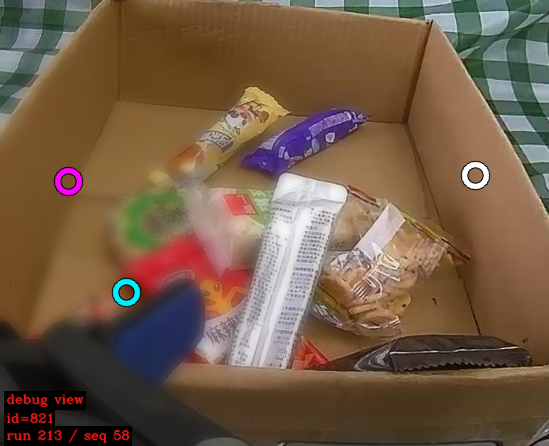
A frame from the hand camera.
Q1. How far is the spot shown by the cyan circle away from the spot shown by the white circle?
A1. 227 millimetres

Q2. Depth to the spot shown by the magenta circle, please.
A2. 389 millimetres

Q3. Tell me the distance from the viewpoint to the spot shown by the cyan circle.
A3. 329 millimetres

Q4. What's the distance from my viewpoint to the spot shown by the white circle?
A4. 348 millimetres

